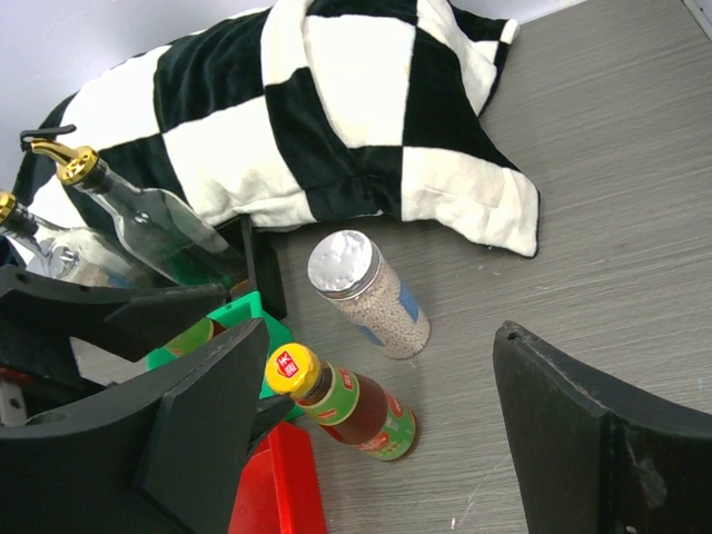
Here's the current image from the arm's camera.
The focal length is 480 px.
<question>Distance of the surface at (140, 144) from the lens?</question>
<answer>543 millimeters</answer>
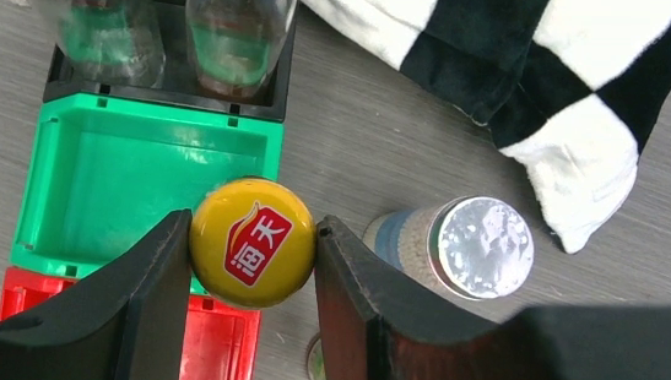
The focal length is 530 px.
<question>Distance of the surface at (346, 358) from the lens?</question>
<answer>96 millimeters</answer>
